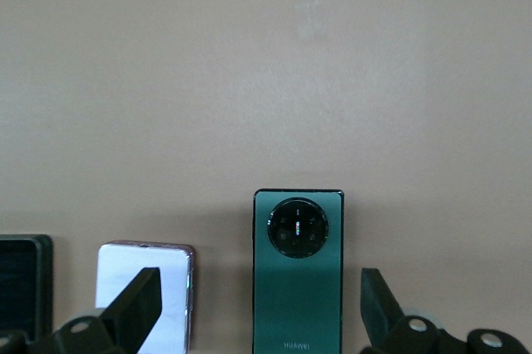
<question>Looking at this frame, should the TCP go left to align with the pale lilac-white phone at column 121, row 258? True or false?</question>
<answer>true</answer>
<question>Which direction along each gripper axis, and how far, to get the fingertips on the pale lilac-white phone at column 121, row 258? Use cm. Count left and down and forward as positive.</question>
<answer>[11.7, 3.3, 9.8]</answer>
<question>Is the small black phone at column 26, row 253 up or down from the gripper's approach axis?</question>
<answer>down</answer>
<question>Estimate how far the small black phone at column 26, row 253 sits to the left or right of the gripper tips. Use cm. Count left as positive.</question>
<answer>19.4</answer>
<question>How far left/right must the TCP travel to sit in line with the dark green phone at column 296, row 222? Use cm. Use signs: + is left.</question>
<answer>-2.0</answer>
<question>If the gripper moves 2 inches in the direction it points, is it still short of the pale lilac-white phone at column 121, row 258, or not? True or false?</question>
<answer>true</answer>
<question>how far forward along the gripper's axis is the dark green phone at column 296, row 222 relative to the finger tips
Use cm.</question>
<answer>8.6</answer>
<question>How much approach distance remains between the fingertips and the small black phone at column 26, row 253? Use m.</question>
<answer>0.101</answer>
